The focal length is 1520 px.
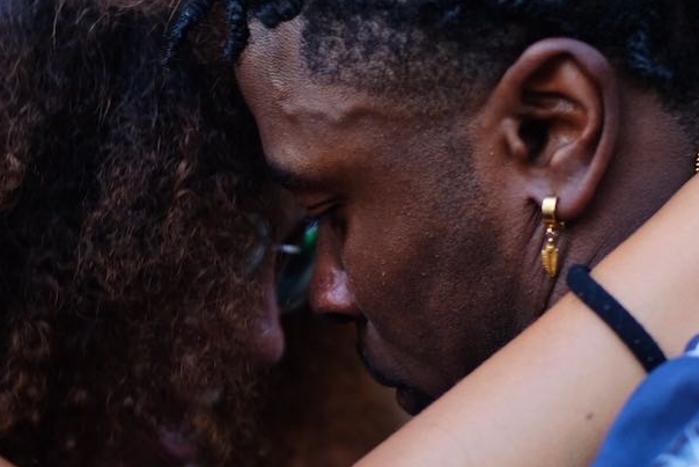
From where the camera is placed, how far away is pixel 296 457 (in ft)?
8.67

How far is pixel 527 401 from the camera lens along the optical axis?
149cm

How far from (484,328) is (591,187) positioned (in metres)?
0.22

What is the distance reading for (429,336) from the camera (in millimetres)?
1776

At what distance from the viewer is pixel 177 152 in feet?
6.47

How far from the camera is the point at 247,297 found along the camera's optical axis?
2072mm

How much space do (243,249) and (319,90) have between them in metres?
0.42

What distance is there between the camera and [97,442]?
7.05ft

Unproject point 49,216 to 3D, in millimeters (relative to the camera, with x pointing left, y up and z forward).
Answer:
(398, 22, 1994)

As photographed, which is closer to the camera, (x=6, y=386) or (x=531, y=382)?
(x=531, y=382)

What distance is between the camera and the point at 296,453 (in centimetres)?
264

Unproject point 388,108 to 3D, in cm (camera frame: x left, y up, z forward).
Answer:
(-4, 14, 167)

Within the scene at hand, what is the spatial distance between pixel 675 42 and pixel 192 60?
0.64m

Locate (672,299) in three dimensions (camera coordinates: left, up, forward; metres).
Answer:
(-0.31, -0.06, 1.51)

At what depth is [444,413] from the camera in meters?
1.53

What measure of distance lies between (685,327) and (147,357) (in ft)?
2.74

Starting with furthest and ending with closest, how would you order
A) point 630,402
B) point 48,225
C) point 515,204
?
point 48,225 → point 515,204 → point 630,402

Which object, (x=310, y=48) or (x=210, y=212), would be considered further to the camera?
(x=210, y=212)

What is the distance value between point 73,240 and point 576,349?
2.50 feet

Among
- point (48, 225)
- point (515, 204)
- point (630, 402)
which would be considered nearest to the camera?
point (630, 402)

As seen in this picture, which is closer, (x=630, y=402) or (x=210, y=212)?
(x=630, y=402)

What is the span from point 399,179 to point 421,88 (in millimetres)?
105

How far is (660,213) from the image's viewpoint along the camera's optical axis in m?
1.57
